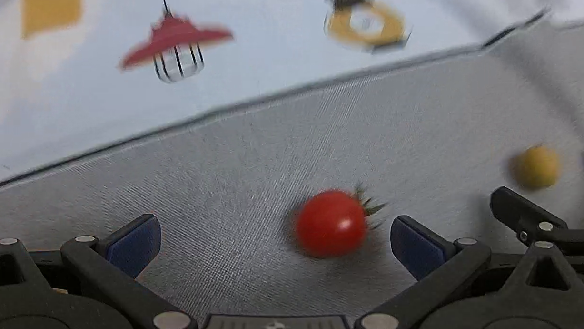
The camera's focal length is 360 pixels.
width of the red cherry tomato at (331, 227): 3.1 centimetres
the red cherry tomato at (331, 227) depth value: 14.6 centimetres
